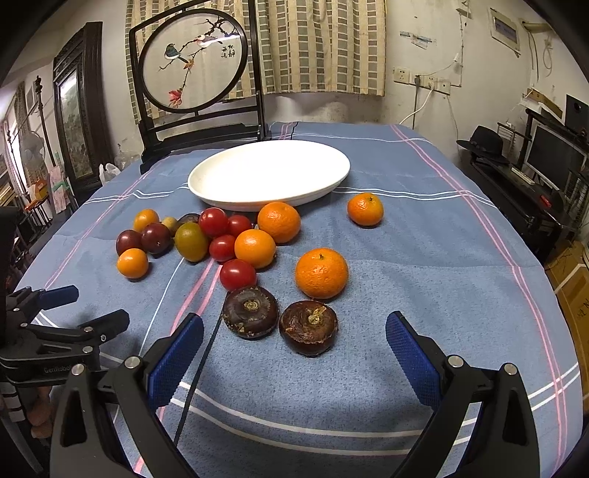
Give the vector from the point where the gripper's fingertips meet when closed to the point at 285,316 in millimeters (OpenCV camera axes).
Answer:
(-9, 11, 28)

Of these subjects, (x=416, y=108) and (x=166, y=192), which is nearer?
(x=166, y=192)

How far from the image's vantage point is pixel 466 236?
22.4 cm

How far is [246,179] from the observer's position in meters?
0.360

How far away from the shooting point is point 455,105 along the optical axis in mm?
834

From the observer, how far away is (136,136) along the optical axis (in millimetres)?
1130

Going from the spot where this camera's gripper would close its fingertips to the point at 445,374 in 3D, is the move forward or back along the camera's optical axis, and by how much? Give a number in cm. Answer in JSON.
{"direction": "back", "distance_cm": 7.0}

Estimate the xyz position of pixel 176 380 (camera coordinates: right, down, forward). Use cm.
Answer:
(-4.9, 5.4, 7.3)

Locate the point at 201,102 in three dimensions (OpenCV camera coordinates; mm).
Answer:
(-238, -371, 444)

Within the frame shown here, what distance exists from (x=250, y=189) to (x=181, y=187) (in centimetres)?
14.2

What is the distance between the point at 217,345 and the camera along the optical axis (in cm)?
15.9

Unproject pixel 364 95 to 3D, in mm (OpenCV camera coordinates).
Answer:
(353, -800, 938)

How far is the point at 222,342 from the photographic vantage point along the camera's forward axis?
16.1 cm

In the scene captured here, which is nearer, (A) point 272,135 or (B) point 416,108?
(A) point 272,135

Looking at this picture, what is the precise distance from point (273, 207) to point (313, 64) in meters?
1.012

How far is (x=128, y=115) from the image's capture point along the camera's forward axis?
1018mm

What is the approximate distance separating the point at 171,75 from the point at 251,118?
0.755 metres

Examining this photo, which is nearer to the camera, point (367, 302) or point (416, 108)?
point (367, 302)

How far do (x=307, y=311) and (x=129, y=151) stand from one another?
1.771 metres

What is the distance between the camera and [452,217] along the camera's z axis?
0.838 ft

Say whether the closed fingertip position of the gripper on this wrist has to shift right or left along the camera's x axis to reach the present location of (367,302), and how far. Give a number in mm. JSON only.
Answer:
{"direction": "right", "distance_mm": 59}

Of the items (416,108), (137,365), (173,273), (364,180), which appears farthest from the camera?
(416,108)

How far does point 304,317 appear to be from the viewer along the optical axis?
0.514 ft

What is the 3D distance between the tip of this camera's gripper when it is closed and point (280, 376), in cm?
5.4

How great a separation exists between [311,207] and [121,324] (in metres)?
0.250

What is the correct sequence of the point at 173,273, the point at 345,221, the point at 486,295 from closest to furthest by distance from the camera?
the point at 486,295, the point at 173,273, the point at 345,221

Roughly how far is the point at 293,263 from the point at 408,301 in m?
0.114
